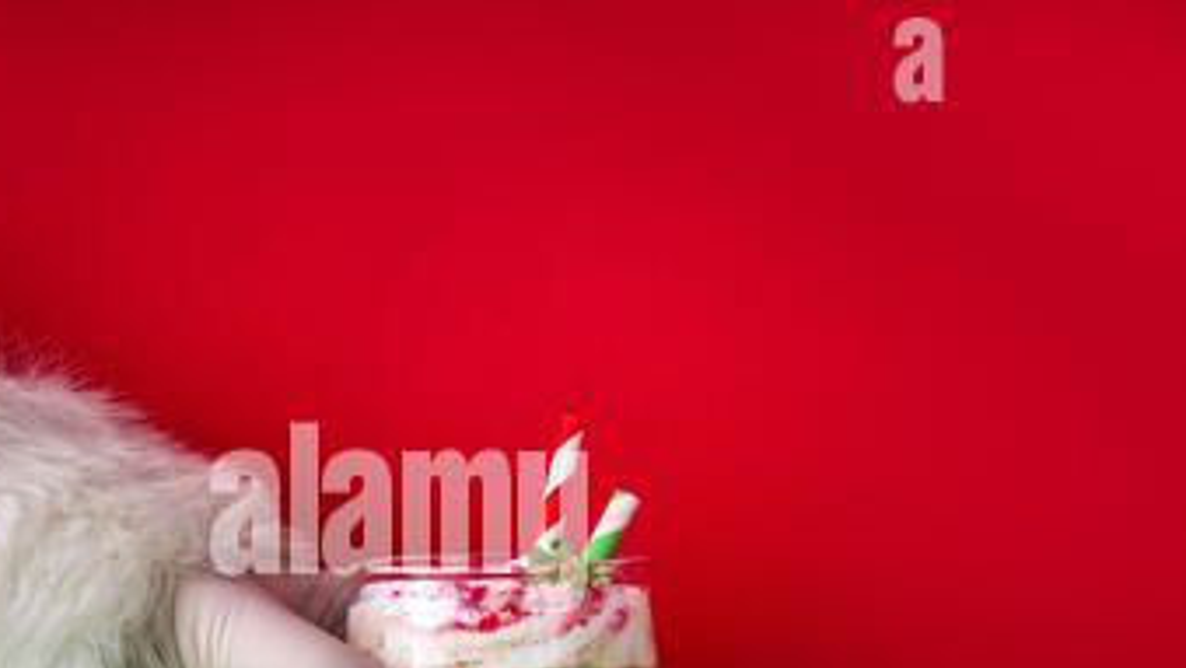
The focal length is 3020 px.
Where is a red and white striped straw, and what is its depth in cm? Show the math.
Location: (561, 484)
Opposite edges: (544, 550), (572, 414)
Size in the image = sqrt((572 - 544)^2 + (550 - 414)^2) = 139 px
True size: about 3.3 cm
Distance from the camera = focal length * true size / size in the image = 3020 * 3.3 / 139 = 71.7 cm
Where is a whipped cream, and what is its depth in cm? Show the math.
Location: (502, 627)
Opposite edges: (348, 624), (648, 631)
Size in the image = sqrt((648 - 348)^2 + (631 - 624)^2) = 300 px
True size: about 6.9 cm
Distance from the camera = focal length * true size / size in the image = 3020 * 6.9 / 300 = 69.5 cm
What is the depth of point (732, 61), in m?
0.809
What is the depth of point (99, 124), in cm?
83.6
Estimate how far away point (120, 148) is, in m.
0.836
